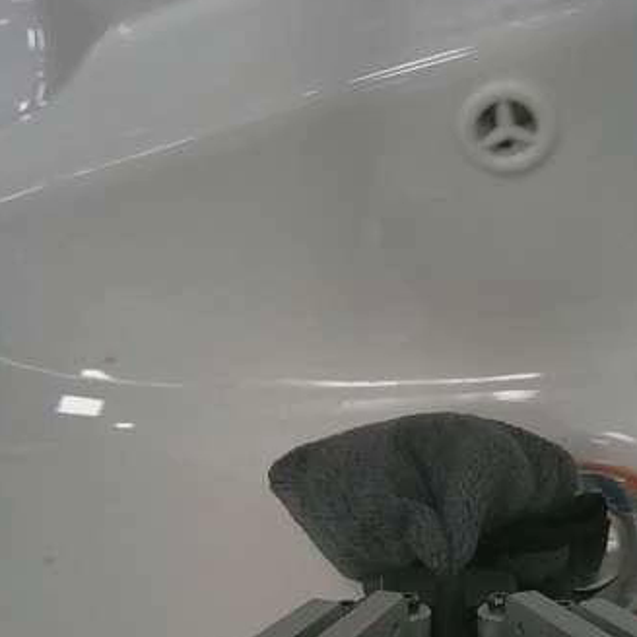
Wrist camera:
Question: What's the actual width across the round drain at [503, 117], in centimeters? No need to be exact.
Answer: 3 cm

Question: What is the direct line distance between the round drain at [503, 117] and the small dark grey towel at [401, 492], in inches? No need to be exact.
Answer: 4 in

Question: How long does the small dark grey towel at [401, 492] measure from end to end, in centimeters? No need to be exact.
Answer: 9 cm

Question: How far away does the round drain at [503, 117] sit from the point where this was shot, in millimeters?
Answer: 217 mm

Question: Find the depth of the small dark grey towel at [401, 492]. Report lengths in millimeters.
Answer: 212 mm

